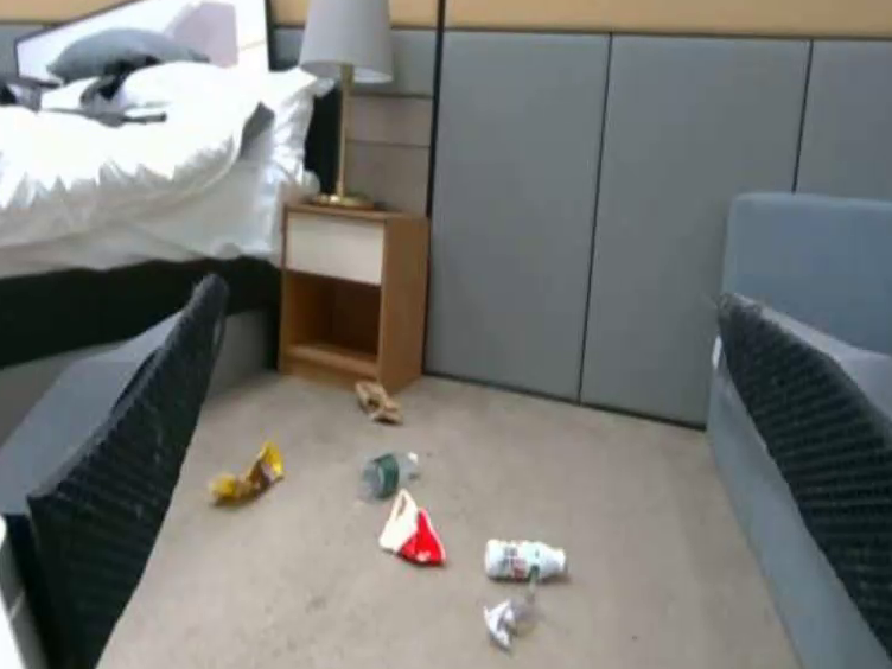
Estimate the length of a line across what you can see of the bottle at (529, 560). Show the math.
Real size ≈ 14.4 cm
Endpoints: (484, 559), (566, 562)
Apparent size = √((566 - 484)² + (562 - 559)²) = 82 px
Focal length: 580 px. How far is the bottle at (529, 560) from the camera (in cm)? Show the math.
Distance = focal length × real size / apparent size = 580 × 14.4 / 82 = 101.9 cm
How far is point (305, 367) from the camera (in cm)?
193.4
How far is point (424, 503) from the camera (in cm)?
121.5
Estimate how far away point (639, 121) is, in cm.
182.1
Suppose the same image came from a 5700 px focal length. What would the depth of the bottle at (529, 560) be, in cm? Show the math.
Distance = focal length × real size / apparent size = 5700 × 14.4 / 82 = 1001.0 cm
